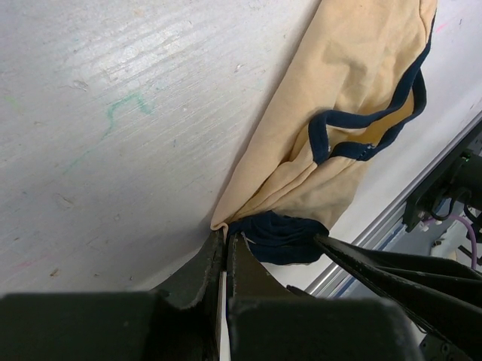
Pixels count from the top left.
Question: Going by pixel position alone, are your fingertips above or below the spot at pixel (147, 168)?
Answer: Below.

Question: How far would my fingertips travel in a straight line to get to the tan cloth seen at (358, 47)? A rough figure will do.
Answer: 0.11 metres.

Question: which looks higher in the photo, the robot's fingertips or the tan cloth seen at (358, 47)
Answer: The tan cloth seen at (358, 47).

